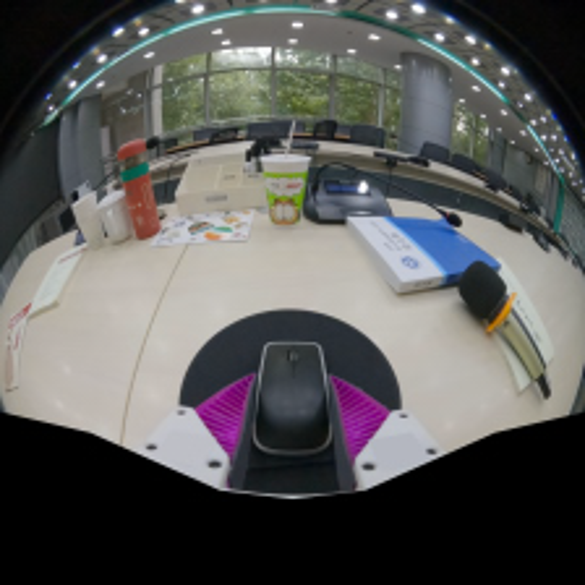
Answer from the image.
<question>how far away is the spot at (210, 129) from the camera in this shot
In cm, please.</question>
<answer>308.5 centimetres</answer>
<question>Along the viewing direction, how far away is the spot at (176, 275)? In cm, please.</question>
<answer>32.1 centimetres</answer>
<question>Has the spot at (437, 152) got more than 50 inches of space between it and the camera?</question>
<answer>yes</answer>
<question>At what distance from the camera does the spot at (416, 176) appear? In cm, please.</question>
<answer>142.6 centimetres</answer>
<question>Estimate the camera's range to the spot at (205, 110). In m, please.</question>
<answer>3.447 metres</answer>
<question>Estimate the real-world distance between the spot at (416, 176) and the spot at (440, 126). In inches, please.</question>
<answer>100.3 inches</answer>
